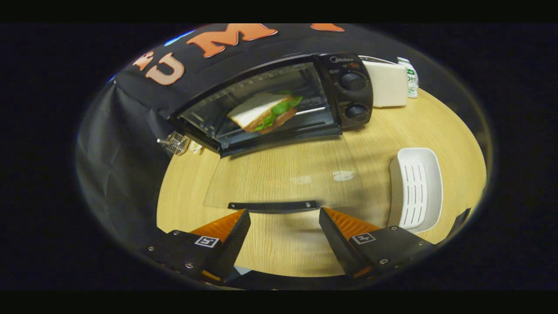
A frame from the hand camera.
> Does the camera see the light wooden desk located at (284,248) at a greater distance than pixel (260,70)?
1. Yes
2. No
1. Yes
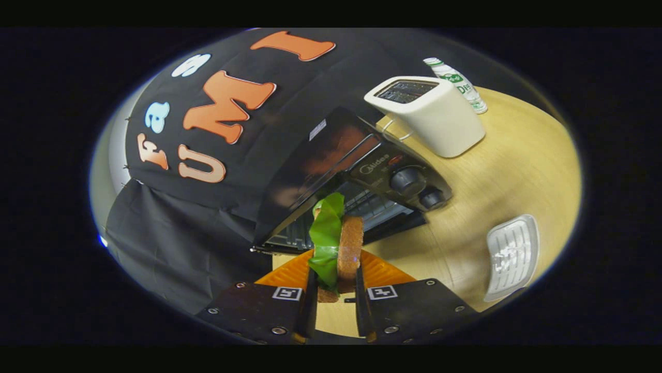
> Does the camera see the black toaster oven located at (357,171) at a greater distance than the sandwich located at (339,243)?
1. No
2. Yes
2. Yes
